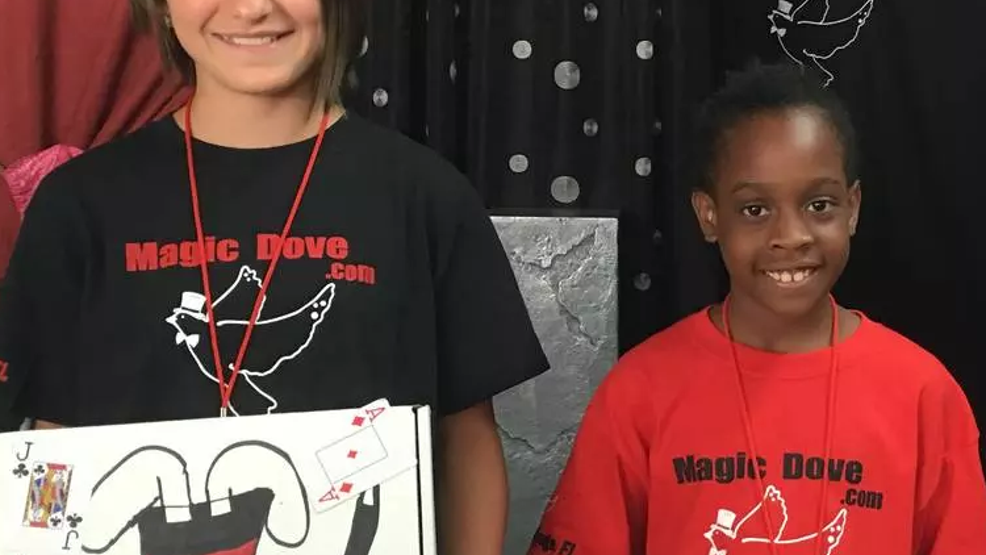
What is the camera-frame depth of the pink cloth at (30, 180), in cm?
214.6
